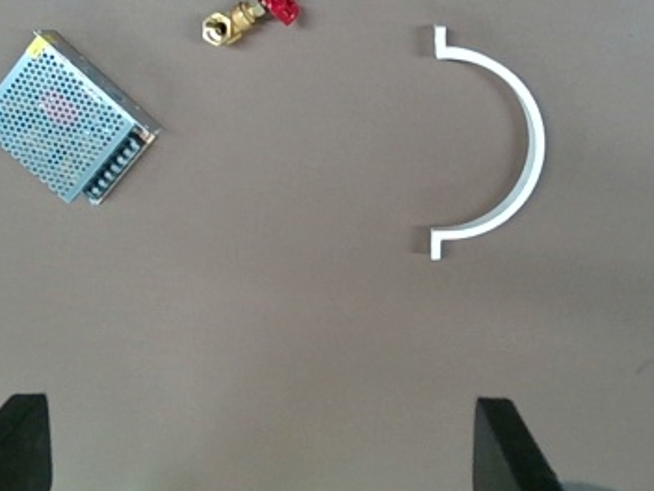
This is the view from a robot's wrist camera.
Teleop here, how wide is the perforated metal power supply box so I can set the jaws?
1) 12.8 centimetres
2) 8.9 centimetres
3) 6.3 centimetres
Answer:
1
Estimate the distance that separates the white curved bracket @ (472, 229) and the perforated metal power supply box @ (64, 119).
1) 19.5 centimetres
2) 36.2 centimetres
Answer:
2
